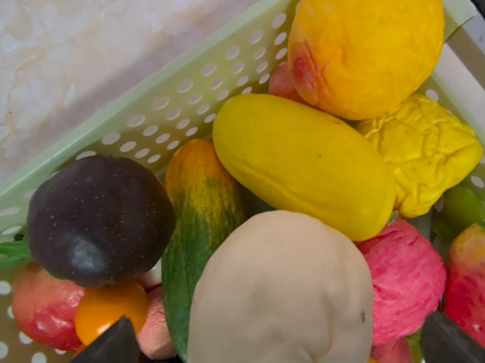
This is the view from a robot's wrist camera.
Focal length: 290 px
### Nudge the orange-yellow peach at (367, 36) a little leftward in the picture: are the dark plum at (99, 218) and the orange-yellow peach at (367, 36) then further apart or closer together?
closer together

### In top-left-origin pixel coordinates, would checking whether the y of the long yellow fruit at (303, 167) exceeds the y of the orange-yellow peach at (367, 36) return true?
yes

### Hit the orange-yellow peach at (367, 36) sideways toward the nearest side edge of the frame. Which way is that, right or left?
right

